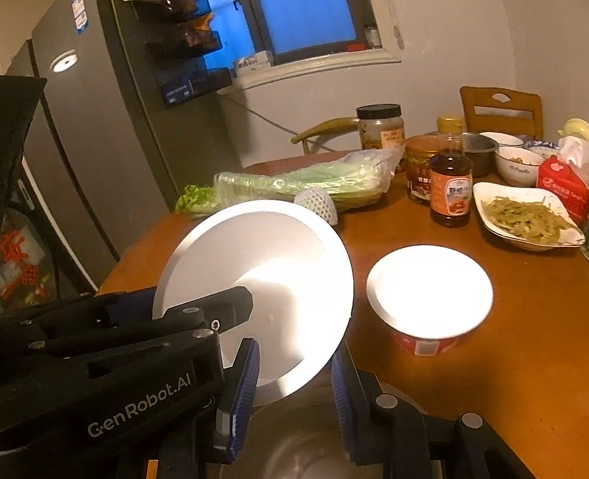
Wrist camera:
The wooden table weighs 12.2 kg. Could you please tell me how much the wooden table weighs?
The wooden table weighs 12.2 kg.
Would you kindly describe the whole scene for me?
In the foreground, a black gripper holds a round white item over a brown wooden table. The table also holds leafy greens in clear plastic, jars, a bottle, bowls and a plate of food. Behind it are a tall grey fridge, a window and wooden chairs.
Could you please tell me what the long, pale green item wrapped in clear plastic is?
It is a leafy vegetable.
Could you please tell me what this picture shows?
A black robotic gripper holds a round white item above a wooden table set with food, jars and dishes.
Check whether the surface at (482, 363) lies at a greater depth than the fridge at pixel (95, 143).
no
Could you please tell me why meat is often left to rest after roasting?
Resting helps the meat keep more of its juices when it is cut.
What's the camera's distance to the surface at (270, 162) in cm? Tell me briefly.
It's roughly 78.8 cm from the lens.
Please report the distance between the lens and the white-topped red bowl at pixel (429, 294). (Unit: cm) Tell me briefly.
Maybe 24.6 cm.
Compute the depth of the surface at (206, 57) in camera coordinates. (Unit: cm) Tell me briefly.
The depth is 121.5 cm.
